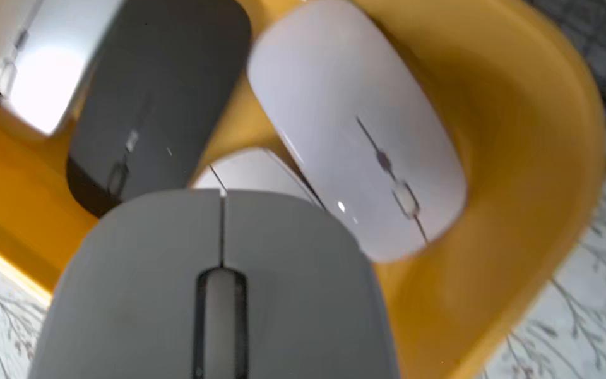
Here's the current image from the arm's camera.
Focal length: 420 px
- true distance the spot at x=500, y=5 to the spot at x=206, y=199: 112 mm
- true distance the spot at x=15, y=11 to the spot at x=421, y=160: 181 mm
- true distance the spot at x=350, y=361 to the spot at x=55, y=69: 164 mm
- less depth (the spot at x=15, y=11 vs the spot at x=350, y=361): The spot at x=350, y=361
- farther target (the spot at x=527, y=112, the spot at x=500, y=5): The spot at x=527, y=112
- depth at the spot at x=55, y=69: 165 mm
